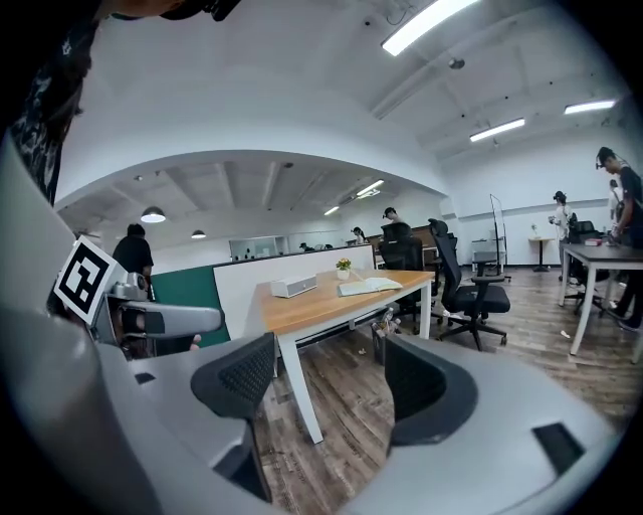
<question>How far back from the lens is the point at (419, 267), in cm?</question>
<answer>133.9cm</answer>
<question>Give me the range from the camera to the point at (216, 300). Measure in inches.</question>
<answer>46.3in</answer>
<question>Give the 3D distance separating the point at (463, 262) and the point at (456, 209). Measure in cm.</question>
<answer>151.7cm</answer>
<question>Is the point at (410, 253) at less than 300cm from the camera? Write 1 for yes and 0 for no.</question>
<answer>1</answer>
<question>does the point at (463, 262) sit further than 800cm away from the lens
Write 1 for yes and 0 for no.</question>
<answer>0</answer>
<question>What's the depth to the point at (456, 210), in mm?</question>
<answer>3404mm</answer>
